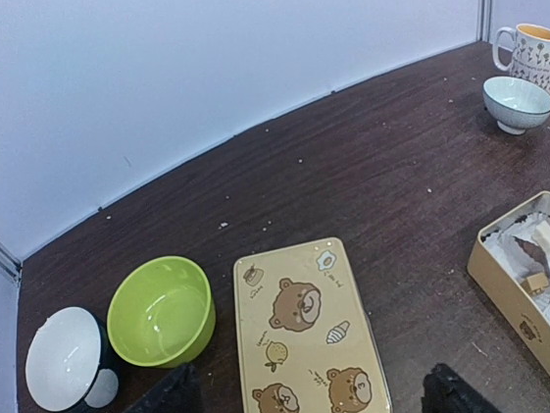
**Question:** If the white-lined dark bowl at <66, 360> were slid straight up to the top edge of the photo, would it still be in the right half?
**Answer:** no

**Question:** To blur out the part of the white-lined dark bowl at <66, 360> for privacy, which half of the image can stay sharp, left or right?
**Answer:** right

